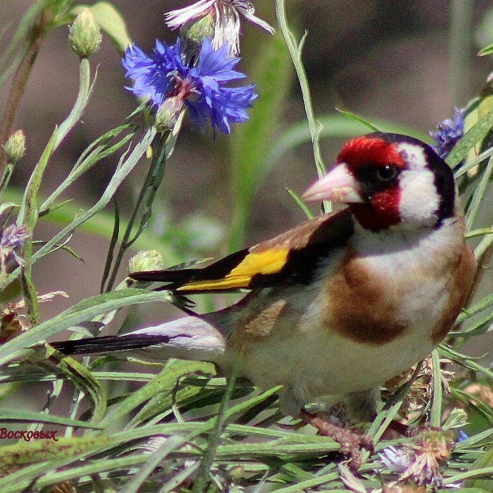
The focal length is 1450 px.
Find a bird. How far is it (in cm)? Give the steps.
Pixel: (330, 286)
Edge pixels: (63, 351), (459, 213)
Apparent size = √((459 - 63)² + (351 - 213)²) = 419 px
True size ≈ 9.8 cm
Distance = focal length · true size / apparent size = 1450 · 9.8 / 419 = 33.9 cm
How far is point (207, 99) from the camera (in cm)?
31.1
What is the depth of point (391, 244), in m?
0.347
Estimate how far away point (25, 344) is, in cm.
26.5
